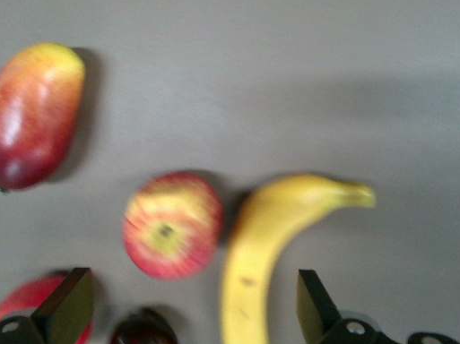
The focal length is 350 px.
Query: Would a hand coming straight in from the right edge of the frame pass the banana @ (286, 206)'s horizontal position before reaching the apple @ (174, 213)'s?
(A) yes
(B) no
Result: (A) yes
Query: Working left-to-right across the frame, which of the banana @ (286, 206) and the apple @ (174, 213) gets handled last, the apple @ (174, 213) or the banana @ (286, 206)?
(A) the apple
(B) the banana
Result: (B) the banana
